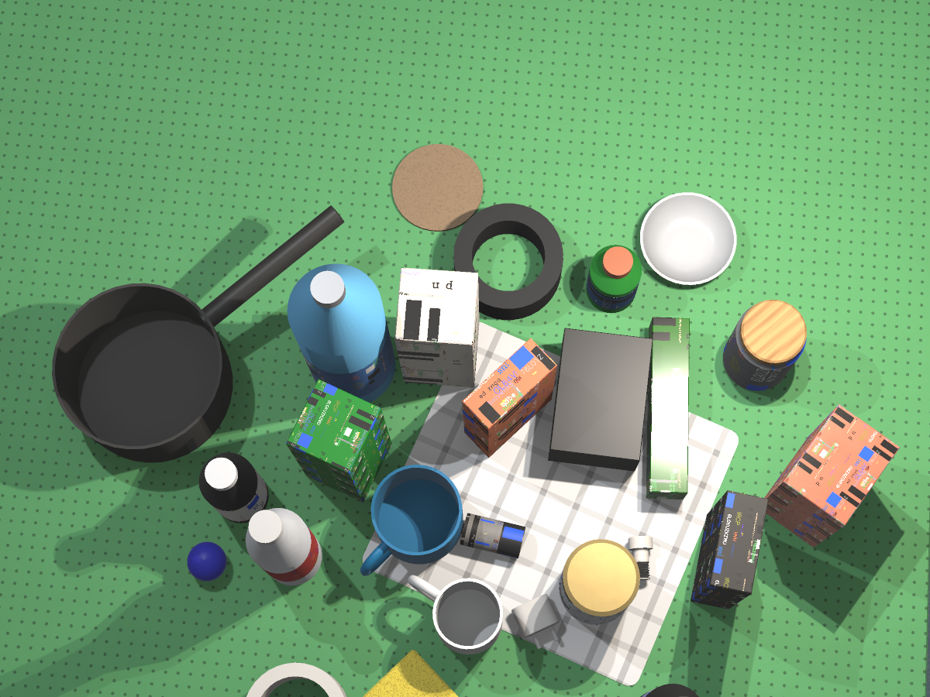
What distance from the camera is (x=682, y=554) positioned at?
5.997 feet

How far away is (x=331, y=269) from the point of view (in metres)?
1.64

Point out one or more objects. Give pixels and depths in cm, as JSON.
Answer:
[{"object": "box", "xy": [509, 397], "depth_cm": 170.0}, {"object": "battery", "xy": [492, 535], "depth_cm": 180.2}]

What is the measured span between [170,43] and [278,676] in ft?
2.30

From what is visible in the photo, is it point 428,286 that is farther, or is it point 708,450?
point 708,450

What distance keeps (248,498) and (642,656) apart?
42.7cm

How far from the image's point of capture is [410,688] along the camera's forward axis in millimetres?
1778

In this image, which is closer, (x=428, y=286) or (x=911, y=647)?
(x=428, y=286)

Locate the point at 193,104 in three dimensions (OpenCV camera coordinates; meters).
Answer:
(-0.295, -0.265, 1.948)

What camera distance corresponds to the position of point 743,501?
1670 mm

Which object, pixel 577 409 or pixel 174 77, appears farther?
pixel 174 77

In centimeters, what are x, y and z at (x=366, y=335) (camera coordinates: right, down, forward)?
(-9.0, -1.2, 163.9)

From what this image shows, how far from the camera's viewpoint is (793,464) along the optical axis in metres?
1.74

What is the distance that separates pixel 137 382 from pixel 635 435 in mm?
522

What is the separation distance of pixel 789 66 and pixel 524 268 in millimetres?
368

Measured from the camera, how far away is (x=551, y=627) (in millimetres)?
1799

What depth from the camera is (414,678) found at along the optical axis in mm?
1780

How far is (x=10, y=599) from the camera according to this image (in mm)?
1828
